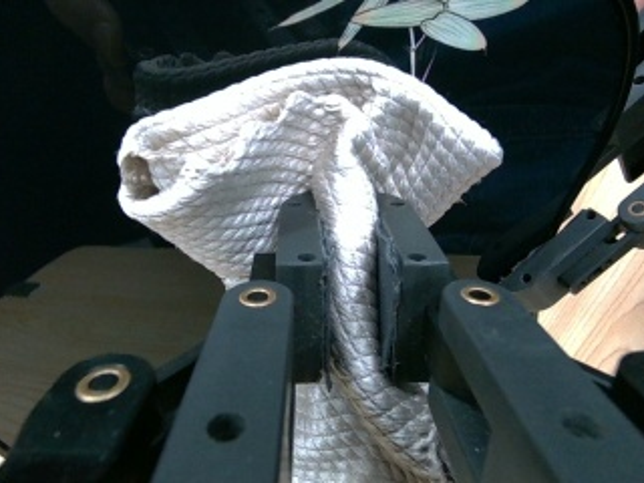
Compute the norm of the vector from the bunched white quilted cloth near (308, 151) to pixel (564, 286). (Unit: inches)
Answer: 4.2 inches
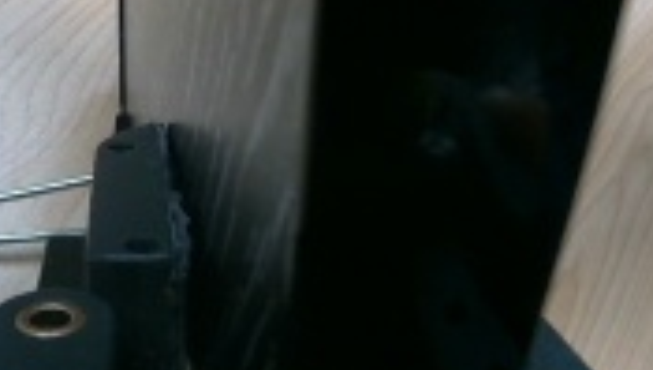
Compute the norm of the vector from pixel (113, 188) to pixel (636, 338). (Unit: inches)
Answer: 8.1 inches
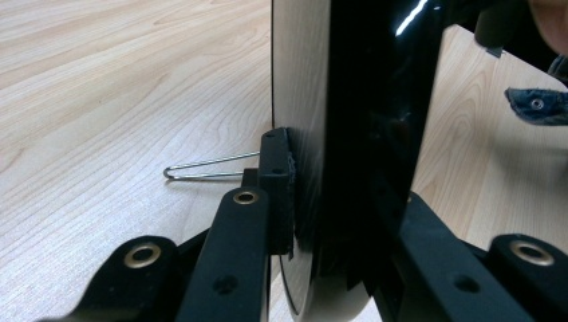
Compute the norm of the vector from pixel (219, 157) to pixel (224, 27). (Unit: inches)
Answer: 6.6 inches
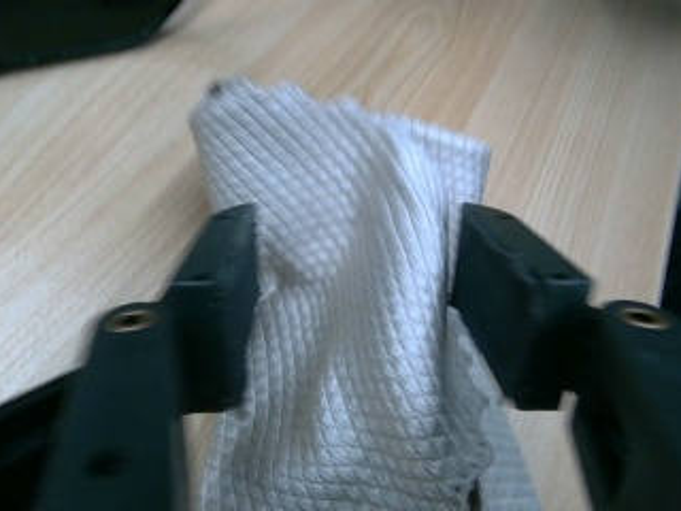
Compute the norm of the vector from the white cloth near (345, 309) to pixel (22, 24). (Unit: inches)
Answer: 5.9 inches
